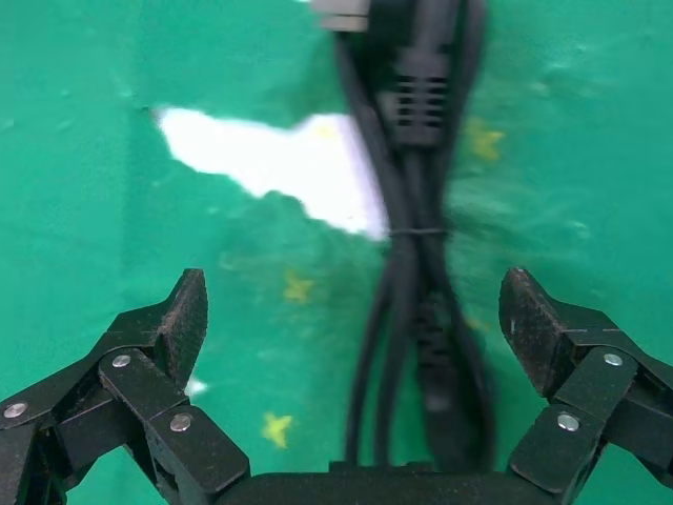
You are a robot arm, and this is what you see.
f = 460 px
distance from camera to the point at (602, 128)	167 mm
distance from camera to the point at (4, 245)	225 mm
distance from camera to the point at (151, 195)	206 mm
